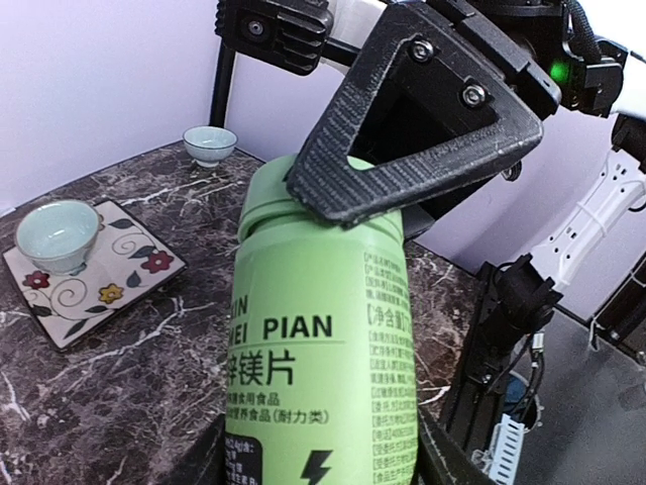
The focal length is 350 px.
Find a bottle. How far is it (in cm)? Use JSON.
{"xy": [321, 401], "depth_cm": 6.3}
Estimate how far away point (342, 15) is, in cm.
13.4
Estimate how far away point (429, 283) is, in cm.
55.6
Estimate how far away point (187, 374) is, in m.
0.34
